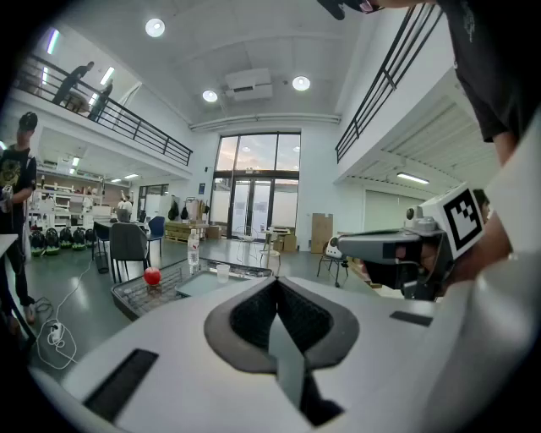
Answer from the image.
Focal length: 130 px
How much distance separates the camera from the cup near (222, 272) in centimeters? Just the number.
=> 57
What distance separates the point at (172, 205) from the point at (212, 161) in centimeters? Just the number.
=> 237
Distance between the bottle near (192, 251) and the cup near (222, 272) please
In centimeters, please. Just the number.
=> 29
Depth estimate for the bottle near (192, 251), please. In centimeters, please. Just the number.
=> 70
What distance is the point at (190, 163) from the camera at in centimeters? Just the number.
=> 464
